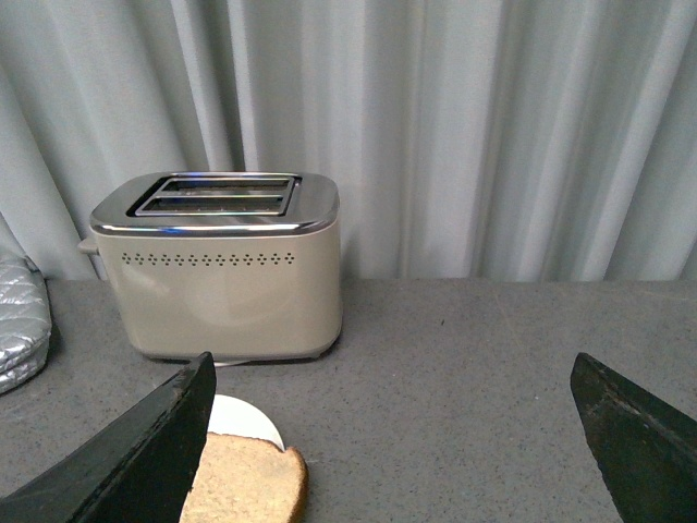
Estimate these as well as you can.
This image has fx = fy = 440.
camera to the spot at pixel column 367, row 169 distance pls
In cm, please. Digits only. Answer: 59.5
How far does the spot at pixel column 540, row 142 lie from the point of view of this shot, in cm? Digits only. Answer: 57.9
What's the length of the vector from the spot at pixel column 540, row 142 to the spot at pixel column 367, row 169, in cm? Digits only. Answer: 23.5
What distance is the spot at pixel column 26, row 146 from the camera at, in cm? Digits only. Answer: 56.4
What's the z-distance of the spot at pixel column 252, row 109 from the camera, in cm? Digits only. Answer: 55.7
